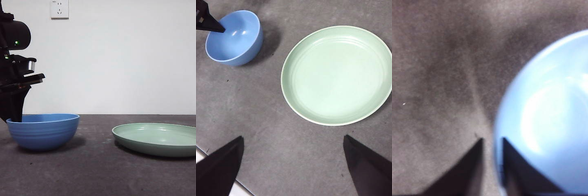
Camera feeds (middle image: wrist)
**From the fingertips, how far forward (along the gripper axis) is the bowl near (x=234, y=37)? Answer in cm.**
37.6 cm.

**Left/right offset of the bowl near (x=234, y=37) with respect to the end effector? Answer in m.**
Left 0.147 m.

